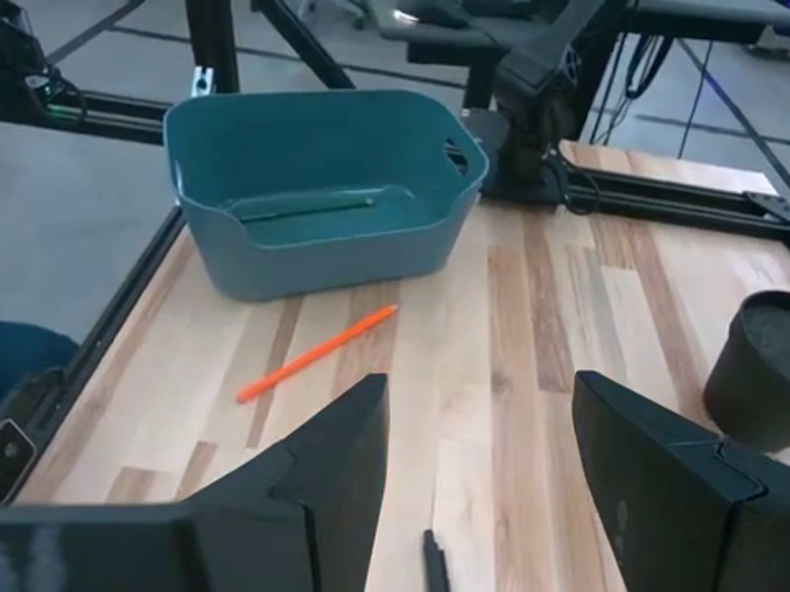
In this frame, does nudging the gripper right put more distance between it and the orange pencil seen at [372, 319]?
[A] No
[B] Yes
[B] Yes
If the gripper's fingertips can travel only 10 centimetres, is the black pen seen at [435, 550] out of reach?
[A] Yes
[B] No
[A] Yes
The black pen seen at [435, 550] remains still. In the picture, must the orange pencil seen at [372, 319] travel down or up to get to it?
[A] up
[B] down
[B] down
